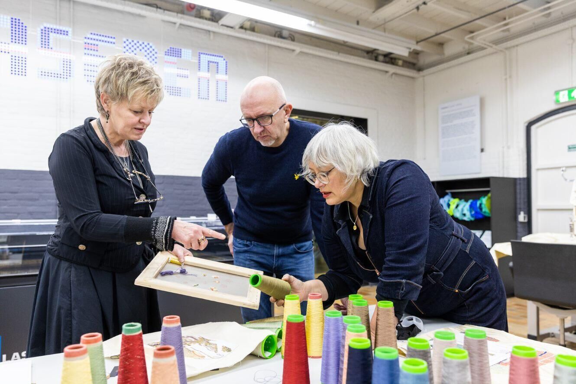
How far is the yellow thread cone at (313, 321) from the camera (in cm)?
120.4
